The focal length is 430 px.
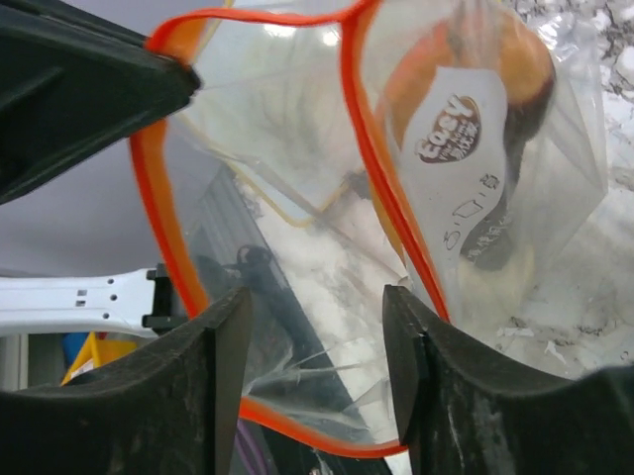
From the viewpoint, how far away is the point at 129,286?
42.6 cm

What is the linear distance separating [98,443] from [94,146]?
0.358ft

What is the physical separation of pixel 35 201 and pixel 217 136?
1.074ft

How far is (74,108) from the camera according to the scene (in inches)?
5.21

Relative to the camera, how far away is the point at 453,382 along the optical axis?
0.233ft

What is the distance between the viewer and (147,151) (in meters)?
0.152

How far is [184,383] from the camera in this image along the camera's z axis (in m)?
0.083

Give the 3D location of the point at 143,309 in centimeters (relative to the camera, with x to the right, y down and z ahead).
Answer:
(-16.6, 6.9, 41.7)

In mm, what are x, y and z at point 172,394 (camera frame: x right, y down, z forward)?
(-25, 28, 77)

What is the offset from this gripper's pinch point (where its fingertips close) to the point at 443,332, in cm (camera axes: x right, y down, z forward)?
(2.8, 0.2, -5.3)

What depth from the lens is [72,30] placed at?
12.3 cm

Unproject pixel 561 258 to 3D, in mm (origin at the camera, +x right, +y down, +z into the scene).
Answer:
(180, 16, 307)

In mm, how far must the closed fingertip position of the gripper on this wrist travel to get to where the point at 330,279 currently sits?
326

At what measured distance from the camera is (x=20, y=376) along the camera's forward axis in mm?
2157

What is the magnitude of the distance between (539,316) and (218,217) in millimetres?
505

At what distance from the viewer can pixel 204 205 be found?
731 mm

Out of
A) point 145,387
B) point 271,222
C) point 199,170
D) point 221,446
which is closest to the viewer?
point 145,387

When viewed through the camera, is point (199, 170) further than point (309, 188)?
Yes

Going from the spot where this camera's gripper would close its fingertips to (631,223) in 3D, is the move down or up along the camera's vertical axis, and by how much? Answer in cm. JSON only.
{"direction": "up", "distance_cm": 2.9}

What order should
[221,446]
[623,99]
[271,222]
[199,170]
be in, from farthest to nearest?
1. [199,170]
2. [271,222]
3. [623,99]
4. [221,446]

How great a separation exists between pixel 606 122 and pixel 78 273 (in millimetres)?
752

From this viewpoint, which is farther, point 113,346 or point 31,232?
point 113,346

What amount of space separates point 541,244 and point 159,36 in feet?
0.951

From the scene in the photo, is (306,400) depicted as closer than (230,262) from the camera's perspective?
Yes

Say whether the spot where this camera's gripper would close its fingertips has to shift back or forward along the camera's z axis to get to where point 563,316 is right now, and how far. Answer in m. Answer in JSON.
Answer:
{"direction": "forward", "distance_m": 0.147}

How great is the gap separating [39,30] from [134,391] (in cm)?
10.7

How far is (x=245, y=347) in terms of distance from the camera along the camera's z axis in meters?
0.136
